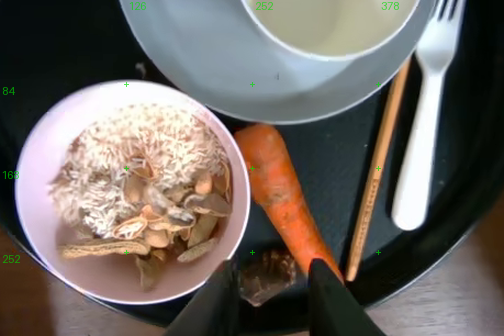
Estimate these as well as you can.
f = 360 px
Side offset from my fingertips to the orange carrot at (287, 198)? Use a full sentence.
With respect to the gripper tips, the lateral displacement of the orange carrot at (287, 198) is 0.7 cm right.

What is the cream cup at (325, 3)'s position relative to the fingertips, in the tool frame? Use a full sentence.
Measured from the fingertips in the gripper frame, the cream cup at (325, 3) lies 3.1 cm right, 5.8 cm up and 17.0 cm forward.

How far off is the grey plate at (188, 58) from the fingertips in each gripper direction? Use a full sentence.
The move that takes the tool tip to the grey plate at (188, 58), in its own frame, is 5.4 cm left, 2.7 cm up and 15.4 cm forward.

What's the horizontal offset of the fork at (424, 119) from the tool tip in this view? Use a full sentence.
The side-to-side move that centers the gripper on the fork at (424, 119) is 9.6 cm right.

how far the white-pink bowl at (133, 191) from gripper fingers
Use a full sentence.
The distance separating the white-pink bowl at (133, 191) from the fingertips is 13.4 cm.

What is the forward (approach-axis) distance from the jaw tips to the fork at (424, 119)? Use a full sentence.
Measured along the approach axis, the fingertips are short of the fork at (424, 119) by 14.4 cm.

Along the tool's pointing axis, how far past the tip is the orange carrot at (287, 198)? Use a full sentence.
The axial distance from the jaws to the orange carrot at (287, 198) is 10.9 cm.

